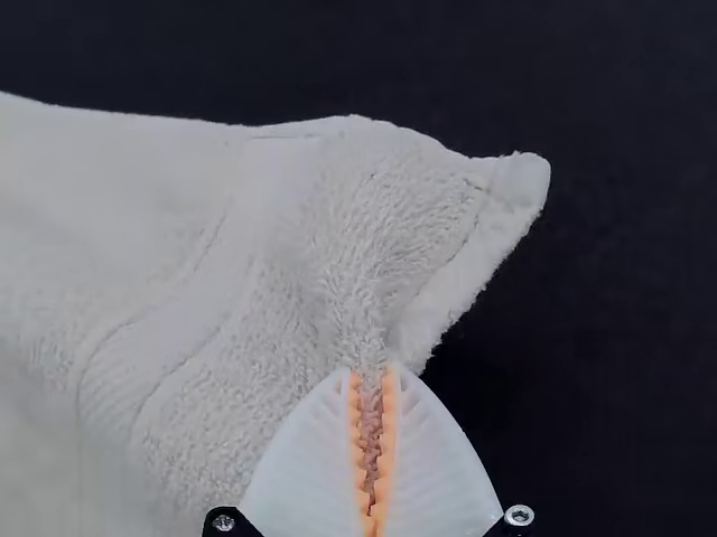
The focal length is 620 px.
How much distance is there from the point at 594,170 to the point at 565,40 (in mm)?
72

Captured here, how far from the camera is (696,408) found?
15.6cm

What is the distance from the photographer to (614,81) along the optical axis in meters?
0.22

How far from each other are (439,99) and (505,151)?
0.119 ft

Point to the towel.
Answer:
(303, 246)

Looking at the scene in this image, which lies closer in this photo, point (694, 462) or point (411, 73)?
point (694, 462)

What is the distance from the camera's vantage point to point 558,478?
0.16 meters

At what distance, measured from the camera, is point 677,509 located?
0.14m

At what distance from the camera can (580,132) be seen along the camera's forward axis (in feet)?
0.68

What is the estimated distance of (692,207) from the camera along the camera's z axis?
0.19 meters

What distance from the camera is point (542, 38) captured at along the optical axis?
234 mm

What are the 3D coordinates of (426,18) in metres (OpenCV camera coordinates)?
(0.026, -0.118, 0.251)

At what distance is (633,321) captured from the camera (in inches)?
6.80

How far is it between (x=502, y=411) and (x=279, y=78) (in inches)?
6.50

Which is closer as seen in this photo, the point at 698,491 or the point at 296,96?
the point at 698,491

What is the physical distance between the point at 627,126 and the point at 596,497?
134mm

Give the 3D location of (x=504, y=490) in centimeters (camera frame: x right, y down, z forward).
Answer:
(3.8, 5.8, 15.8)
